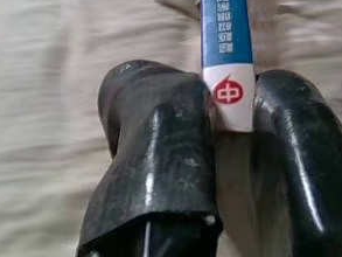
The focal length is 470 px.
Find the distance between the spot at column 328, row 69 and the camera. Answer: 45.8 cm
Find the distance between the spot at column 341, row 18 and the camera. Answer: 49.1 cm
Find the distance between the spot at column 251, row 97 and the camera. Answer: 9.0 cm
